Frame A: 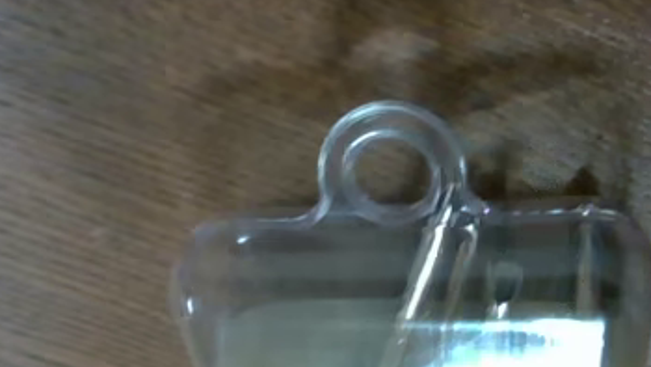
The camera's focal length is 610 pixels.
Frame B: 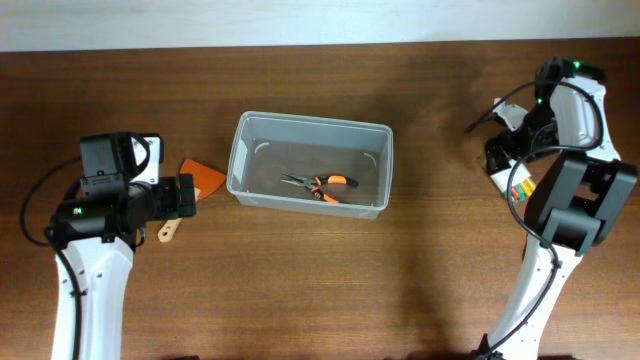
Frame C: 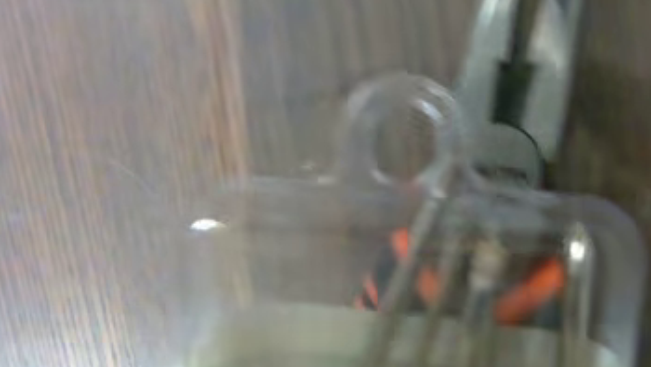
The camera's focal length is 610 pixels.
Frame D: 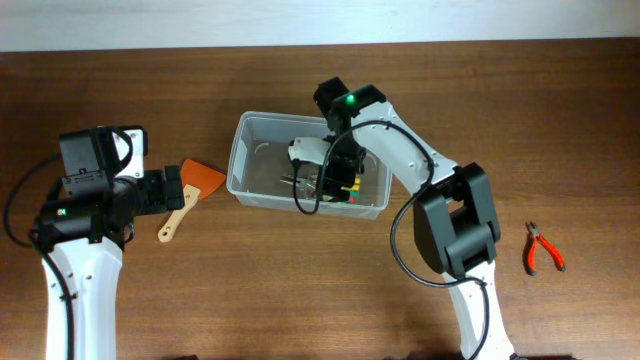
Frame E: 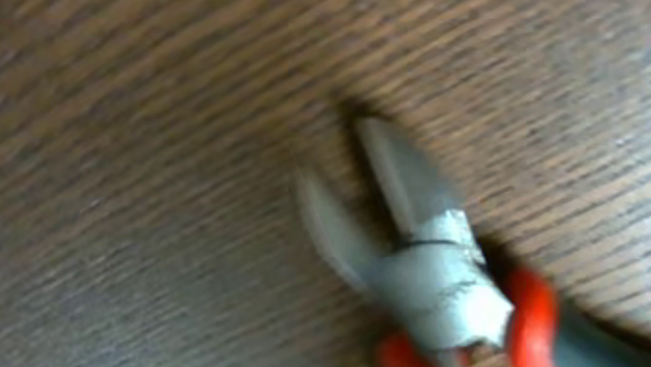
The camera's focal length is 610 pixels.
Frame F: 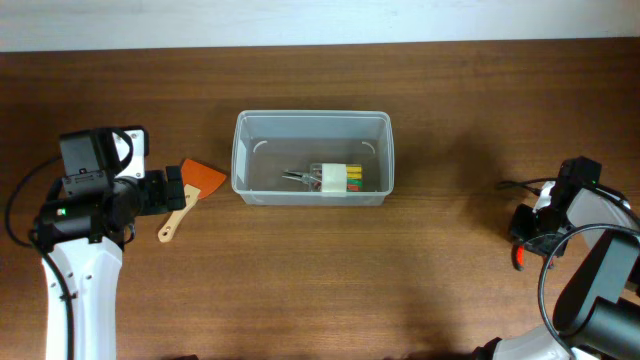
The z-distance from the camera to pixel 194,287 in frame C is 15 centimeters.
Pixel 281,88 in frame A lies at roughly 10 centimeters from the camera.
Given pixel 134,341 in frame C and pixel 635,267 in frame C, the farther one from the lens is pixel 134,341 in frame C.
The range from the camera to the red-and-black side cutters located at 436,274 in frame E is 8 centimeters.
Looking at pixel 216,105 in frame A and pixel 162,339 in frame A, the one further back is pixel 162,339 in frame A.
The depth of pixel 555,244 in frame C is 11 centimeters.
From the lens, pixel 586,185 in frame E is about 8 centimeters away.
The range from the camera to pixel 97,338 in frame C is 16 centimeters.
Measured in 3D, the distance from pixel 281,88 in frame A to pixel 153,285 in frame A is 5 centimeters.
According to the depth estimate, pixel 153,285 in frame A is 12 centimeters from the camera.
